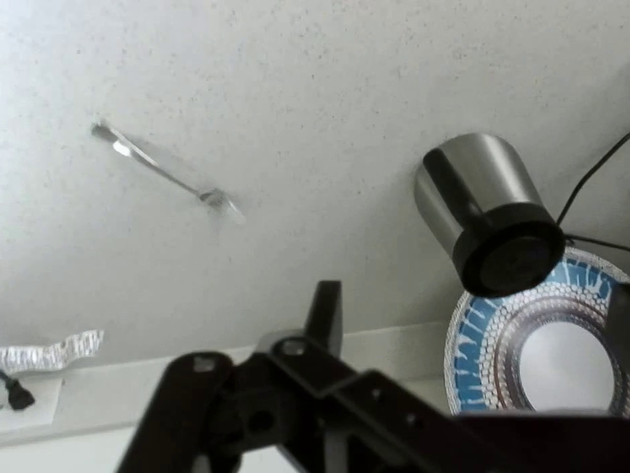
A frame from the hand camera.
[request] The steel carafe located at [484, 196], length end to end? A rough figure will do.
[reply] ~22 cm.
[request] Before I pick it up, is the steel carafe located at [484, 196] wider than 6 cm? Answer yes or no.
[reply] Yes.
[request] I'd like to know the distance between the steel carafe located at [484, 196] and the round patterned plate located at [564, 364]. A rough figure will do.
[reply] ~40 cm.
[request] Now determine: the steel carafe located at [484, 196] or the round patterned plate located at [564, 364], which is farther from the camera?
[reply] The round patterned plate.
